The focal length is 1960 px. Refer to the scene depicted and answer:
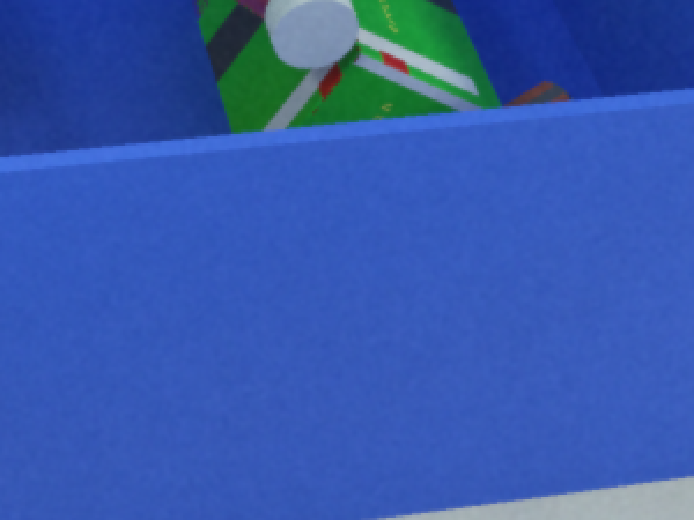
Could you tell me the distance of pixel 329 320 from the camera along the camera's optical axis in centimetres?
59.3

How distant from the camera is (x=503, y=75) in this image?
846mm

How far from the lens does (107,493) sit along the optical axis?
624 mm

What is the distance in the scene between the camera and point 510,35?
868 millimetres

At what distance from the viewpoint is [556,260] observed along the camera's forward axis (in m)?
0.599

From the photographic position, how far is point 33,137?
2.604 ft

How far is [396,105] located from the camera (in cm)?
71.1

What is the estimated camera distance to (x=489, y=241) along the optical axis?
0.586 metres

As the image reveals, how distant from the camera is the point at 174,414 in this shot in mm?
606

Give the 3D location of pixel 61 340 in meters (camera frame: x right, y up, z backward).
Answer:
(-0.084, -0.024, -0.572)
